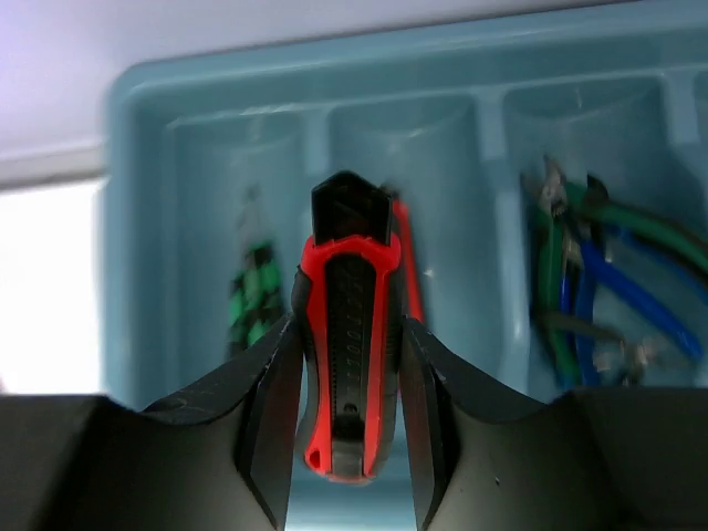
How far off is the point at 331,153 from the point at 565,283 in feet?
0.618

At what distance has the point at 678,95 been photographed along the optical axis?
0.913 ft

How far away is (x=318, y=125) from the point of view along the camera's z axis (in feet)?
1.003

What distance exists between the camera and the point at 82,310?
0.373m

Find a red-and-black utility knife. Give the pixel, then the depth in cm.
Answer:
(350,365), 13.3 cm

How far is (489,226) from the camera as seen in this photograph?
0.281 m

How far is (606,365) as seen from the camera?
0.930 ft

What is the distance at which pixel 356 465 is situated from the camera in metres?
0.150

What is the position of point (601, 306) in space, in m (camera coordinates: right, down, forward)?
(0.180, 0.031, 0.310)

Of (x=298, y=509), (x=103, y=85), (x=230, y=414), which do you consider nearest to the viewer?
(x=230, y=414)

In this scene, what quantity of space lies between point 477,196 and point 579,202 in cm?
6.6

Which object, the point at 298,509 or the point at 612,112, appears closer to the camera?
the point at 298,509

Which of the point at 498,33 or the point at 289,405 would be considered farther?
the point at 498,33

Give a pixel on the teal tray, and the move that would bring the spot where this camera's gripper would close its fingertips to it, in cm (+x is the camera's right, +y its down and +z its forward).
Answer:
(138,232), offset (-14.0, -4.1, 13.7)

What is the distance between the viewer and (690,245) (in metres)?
0.241

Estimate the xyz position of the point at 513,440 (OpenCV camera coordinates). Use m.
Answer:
(0.017, 0.018, 0.044)

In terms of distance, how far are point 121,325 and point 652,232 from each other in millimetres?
328

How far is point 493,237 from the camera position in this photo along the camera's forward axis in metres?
0.272

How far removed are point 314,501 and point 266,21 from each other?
27.8 centimetres
